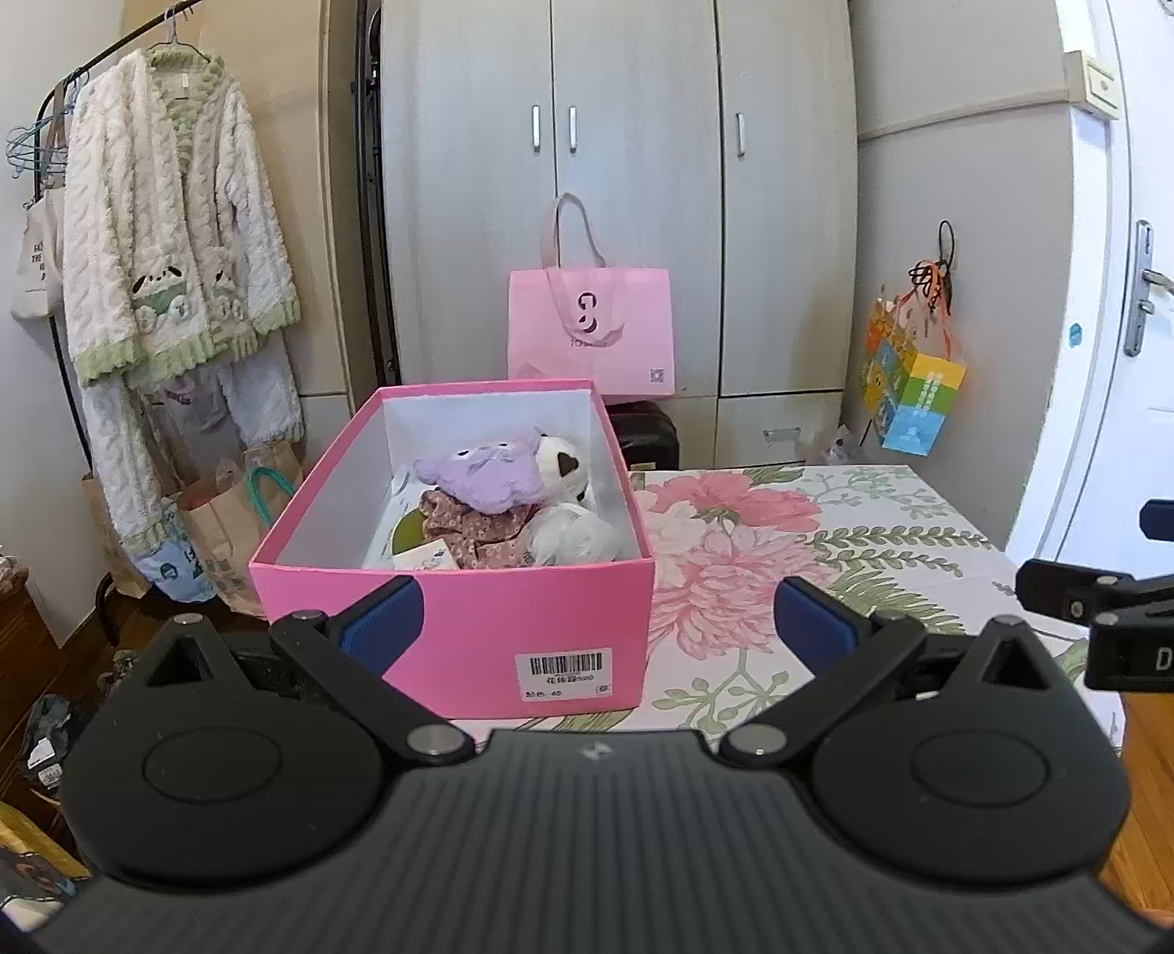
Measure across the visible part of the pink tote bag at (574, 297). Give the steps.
Physical span ≈ 30.7 cm
Endpoints: (509, 297), (670, 297)
Span in pixels = 670 − 509 = 161 px
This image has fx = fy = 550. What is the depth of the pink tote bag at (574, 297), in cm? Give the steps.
Distance from the camera = focal length × physical span / span in pixels = 550 × 30.7 / 161 = 104.9 cm
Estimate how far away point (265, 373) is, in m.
1.089
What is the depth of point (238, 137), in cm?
80.6
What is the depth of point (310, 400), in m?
1.218
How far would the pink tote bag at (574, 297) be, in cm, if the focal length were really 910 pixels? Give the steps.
Distance from the camera = focal length × physical span / span in pixels = 910 × 30.7 / 161 = 173.5 cm
